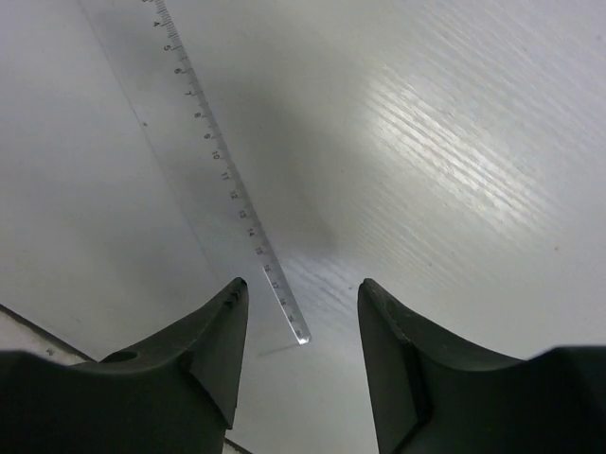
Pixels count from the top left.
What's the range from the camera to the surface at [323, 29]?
Roughly 5.9 inches.

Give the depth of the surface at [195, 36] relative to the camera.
Roughly 6.0 inches.

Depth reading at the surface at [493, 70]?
Roughly 5.9 inches.

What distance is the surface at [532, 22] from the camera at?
Roughly 5.6 inches.

